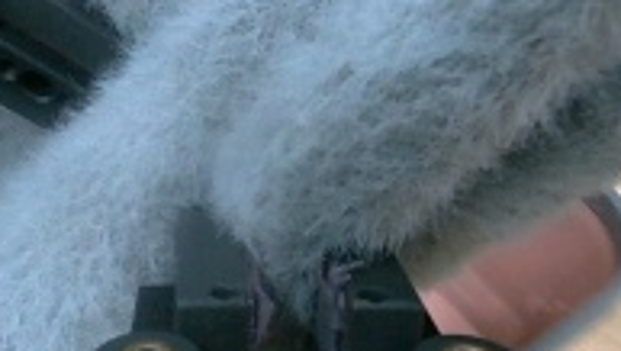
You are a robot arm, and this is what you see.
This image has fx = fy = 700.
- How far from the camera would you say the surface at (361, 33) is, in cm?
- It's roughly 9 cm from the lens.
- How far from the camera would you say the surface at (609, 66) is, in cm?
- It's roughly 9 cm from the lens.
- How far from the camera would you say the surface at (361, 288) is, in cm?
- It's roughly 8 cm from the lens.
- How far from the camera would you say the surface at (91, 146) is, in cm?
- It's roughly 11 cm from the lens.
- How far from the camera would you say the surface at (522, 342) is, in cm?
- It's roughly 32 cm from the lens.
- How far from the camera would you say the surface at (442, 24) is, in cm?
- It's roughly 9 cm from the lens.
